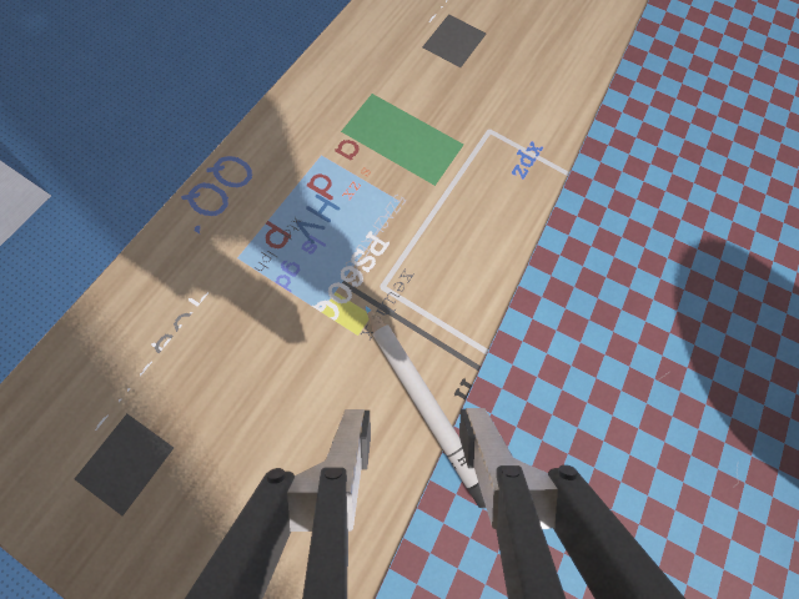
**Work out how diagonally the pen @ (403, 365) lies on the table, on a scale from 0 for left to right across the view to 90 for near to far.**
58 deg

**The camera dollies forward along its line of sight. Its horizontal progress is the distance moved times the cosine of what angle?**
73 deg

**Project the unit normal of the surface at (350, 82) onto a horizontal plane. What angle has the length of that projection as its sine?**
0 deg

